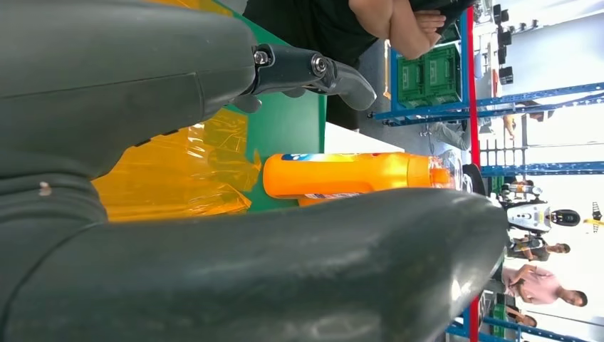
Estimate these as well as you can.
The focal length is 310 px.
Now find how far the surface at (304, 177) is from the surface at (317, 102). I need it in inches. Somewhere around 10.5 inches.
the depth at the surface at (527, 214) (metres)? Approximately 3.490 metres.
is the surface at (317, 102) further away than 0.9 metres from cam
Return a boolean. false
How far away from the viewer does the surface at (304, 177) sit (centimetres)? Approximately 48.2 centimetres.
